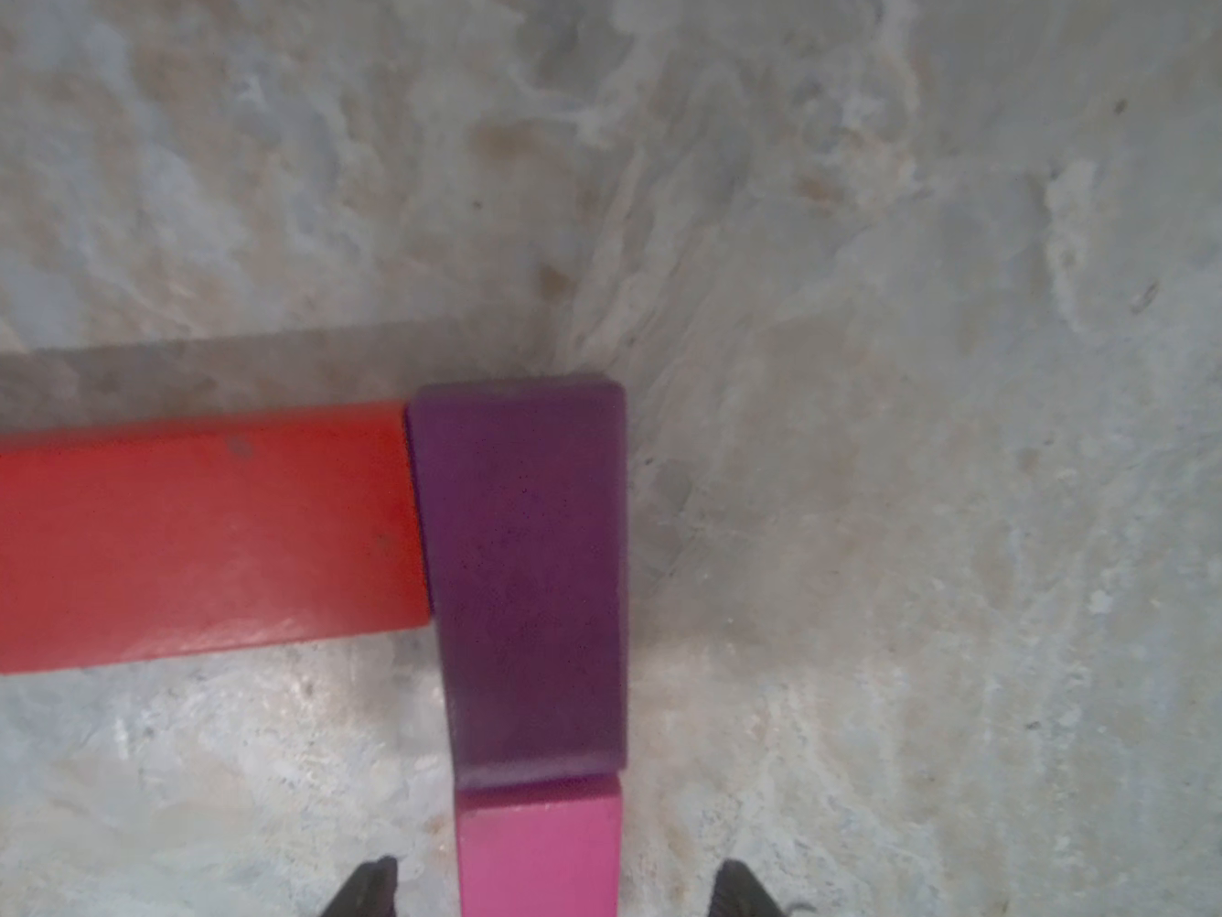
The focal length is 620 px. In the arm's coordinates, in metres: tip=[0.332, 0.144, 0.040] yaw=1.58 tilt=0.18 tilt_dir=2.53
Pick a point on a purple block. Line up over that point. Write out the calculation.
Purple block: at (521, 575)
Going straight down, the gripper lands at: (548, 826)
Offset right in the image ~ -0.004 m
Offset up in the image ~ 0.043 m
Image right, in the arm's axes = (cos(yaw), sin(yaw)) = (cos(1.58), sin(1.58)) = (-0.009, 1.000)
Image up, in the arm's axes = (-sin(yaw), cos(yaw)) = (-1.000, -0.009)
Move = offset right * image right + offset up * image up = -0.004 * (-0.009, 1.000) + 0.043 * (-1.000, -0.009) = (-0.043, -0.004) m
New position = tip + move = (0.332, 0.144) + (-0.043, -0.004) = (0.289, 0.140) m
Distance to move = sqrt((-0.043)**2 + (-0.004)**2) = 0.043 m
Already lined up (within 0.02 m)? 0.043 >= 0.02, so no
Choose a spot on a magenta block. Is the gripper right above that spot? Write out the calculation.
Magenta block: at (540, 904)
Going straight down, the gripper lands at: (548, 826)
Offset right in the image ~ -0.001 m
Offset up in the image ~ -0.017 m
Image right, in the arm's axes = (cos(yaw), sin(yaw)) = (cos(1.58), sin(1.58)) = (-0.009, 1.000)
Image up, in the arm's axes = (-sin(yaw), cos(yaw)) = (-1.000, -0.009)
Move = offset right * image right + offset up * image up = -0.001 * (-0.009, 1.000) + (-0.017) * (-1.000, -0.009) = (0.017, -0.001) m
New position = tip + move = (0.332, 0.144) + (0.017, -0.001) = (0.349, 0.143) m
Distance to move = sqrt(0.017**2 + (-0.001)**2) = 0.017 m
Lined up (within 0.02 m)? 0.017 < 0.02, so yes
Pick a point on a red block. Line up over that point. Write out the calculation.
Red block: at (174, 543)
Going straight down, the gripper lands at: (548, 826)
Offset right in the image ~ -0.051 m
Offset up in the image ~ 0.049 m
Image right, in the arm's axes = (cos(yaw), sin(yaw)) = (cos(1.58), sin(1.58)) = (-0.009, 1.000)
Image up, in the arm's axes = (-sin(yaw), cos(yaw)) = (-1.000, -0.009)
Move = offset right * image right + offset up * image up = -0.051 * (-0.009, 1.000) + 0.049 * (-1.000, -0.009) = (-0.049, -0.051) m
New position = tip + move = (0.332, 0.144) + (-0.049, -0.051) = (0.283, 0.093) m
Distance to move = sqrt((-0.049)**2 + (-0.051)**2) = 0.071 m
Already lined up (within 0.02 m)? 0.071 >= 0.02, so no
